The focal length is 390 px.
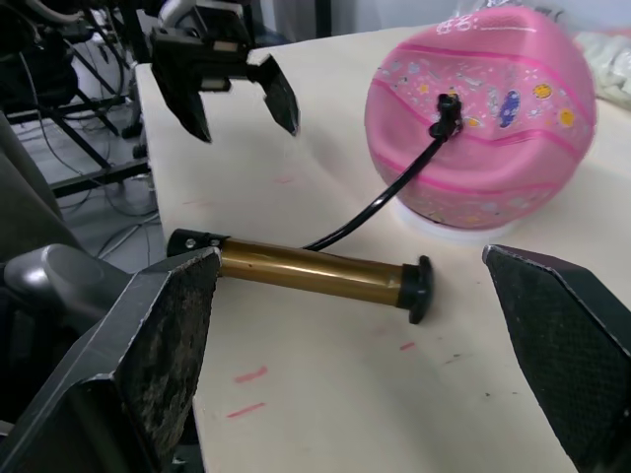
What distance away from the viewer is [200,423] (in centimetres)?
21.3

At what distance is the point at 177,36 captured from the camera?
26.8 cm

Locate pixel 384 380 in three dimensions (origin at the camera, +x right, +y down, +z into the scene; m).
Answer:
(0.041, 0.087, 0.228)

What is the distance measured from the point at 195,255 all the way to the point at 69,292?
1.203 feet

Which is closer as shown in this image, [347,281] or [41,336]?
[347,281]

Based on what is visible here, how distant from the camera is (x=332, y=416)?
0.699 ft

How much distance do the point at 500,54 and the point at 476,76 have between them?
2.1 cm

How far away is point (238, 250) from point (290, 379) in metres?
0.094

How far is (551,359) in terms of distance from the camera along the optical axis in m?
0.074

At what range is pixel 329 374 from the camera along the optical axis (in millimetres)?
232

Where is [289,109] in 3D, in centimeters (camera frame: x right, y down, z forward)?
(-2.1, -10.2, 31.9)

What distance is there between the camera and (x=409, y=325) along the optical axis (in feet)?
0.847

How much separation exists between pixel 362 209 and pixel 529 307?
0.907 feet

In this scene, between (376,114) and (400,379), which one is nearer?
(400,379)

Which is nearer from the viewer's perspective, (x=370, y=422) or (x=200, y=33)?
(x=370, y=422)

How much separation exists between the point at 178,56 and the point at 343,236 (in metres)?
0.173

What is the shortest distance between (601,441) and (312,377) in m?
0.184

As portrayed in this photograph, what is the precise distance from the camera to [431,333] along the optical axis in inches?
9.96

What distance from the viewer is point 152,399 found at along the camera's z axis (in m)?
0.062

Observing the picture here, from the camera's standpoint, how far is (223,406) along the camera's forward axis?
8.66 inches

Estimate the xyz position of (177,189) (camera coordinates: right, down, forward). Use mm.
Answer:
(-141, -45, 395)
